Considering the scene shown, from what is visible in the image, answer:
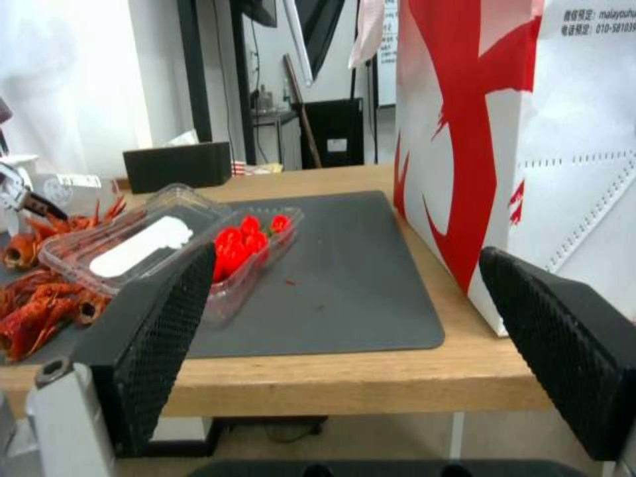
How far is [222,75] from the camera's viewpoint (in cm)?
128.0

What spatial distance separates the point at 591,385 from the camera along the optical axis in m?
0.073

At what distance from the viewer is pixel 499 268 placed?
0.351 feet

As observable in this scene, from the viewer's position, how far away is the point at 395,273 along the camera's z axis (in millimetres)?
346

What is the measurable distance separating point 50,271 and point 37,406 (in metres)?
0.346

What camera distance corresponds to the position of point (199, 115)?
0.977 metres

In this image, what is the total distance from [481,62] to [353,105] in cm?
256.6

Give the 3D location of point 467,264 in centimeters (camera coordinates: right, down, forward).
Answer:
(13.7, 1.7, 29.4)

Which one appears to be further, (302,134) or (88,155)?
(302,134)

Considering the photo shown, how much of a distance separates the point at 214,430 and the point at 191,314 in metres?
1.274

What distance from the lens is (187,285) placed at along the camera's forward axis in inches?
3.91

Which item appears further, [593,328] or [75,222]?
[75,222]

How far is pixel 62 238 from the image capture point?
32.7 centimetres

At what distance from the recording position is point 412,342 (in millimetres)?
252

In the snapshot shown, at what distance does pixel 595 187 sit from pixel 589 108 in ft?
0.152

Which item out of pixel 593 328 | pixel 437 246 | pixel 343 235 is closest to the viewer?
pixel 593 328

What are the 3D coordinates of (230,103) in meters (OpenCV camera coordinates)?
(-0.373, -0.435, 1.349)
